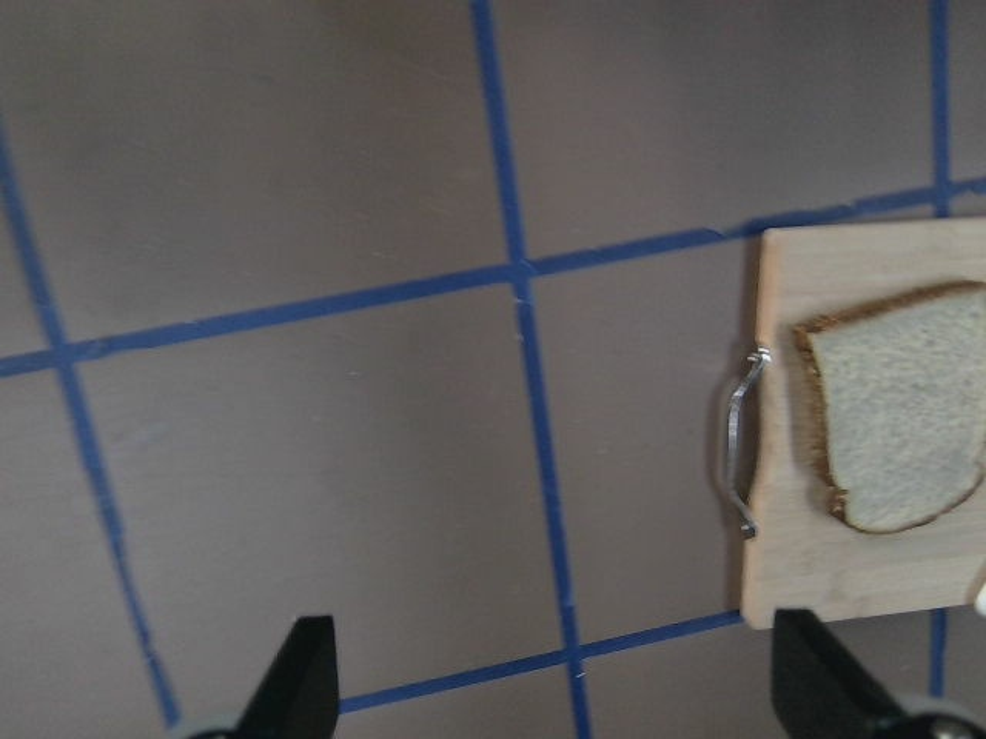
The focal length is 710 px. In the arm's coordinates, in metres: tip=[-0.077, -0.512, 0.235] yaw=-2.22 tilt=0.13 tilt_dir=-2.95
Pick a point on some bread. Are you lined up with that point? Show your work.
Bread: pixel (895, 365)
Spot straight below the gripper: (476, 398)
Offset right in the picture ≈ 0.232 m
Offset up in the picture ≈ 0.013 m
Picture right, in the arm's axes = (cos(yaw), sin(yaw)) = (cos(-2.22), sin(-2.22)) = (-0.605, -0.797)
Picture up, in the arm's axes = (-sin(yaw), cos(yaw)) = (0.797, -0.605)
Move = offset right * picture right + offset up * picture up = 0.232 * (-0.605, -0.797) + 0.013 * (0.797, -0.605) = (-0.130, -0.193) m
New position = tip + move = (-0.077, -0.512) + (-0.130, -0.193) = (-0.207, -0.705) m
Distance to move = sqrt((-0.130)^2 + (-0.193)^2) = 0.233 m
Lined up (within 0.02 m)? 0.233 >= 0.02, so no
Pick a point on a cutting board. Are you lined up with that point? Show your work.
Cutting board: pixel (806, 561)
Spot straight below the gripper: (476, 398)
Offset right in the picture ≈ 0.199 m
Offset up in the picture ≈ -0.110 m
Picture right, in the arm's axes = (cos(yaw), sin(yaw)) = (cos(-2.22), sin(-2.22)) = (-0.605, -0.797)
Picture up, in the arm's axes = (-sin(yaw), cos(yaw)) = (0.797, -0.605)
Move = offset right * picture right + offset up * picture up = 0.199 * (-0.605, -0.797) + (-0.110) * (0.797, -0.605) = (-0.208, -0.092) m
New position = tip + move = (-0.077, -0.512) + (-0.208, -0.092) = (-0.285, -0.604) m
Distance to move = sqrt((-0.208)^2 + (-0.092)^2) = 0.227 m
Lined up (within 0.02 m)? 0.227 >= 0.02, so no
